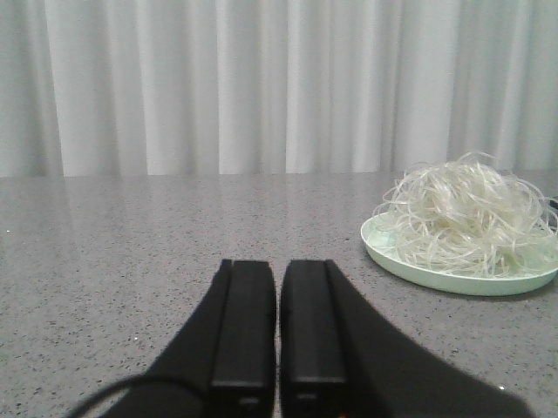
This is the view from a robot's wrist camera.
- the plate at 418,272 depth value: 36.0 cm
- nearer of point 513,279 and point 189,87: point 513,279
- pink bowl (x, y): can't see any pink bowl
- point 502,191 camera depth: 38.0 cm
